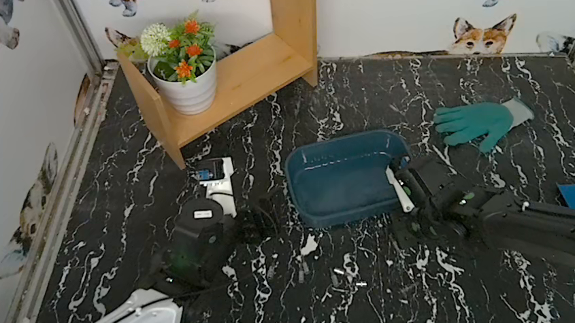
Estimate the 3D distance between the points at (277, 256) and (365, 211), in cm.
18.0
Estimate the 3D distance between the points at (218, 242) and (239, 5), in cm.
62.6
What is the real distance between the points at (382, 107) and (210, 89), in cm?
39.2
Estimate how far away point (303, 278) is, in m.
0.89
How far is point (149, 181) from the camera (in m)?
1.03
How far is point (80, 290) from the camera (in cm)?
89.0
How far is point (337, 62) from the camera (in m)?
1.25
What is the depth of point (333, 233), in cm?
95.3
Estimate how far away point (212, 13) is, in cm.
116.9
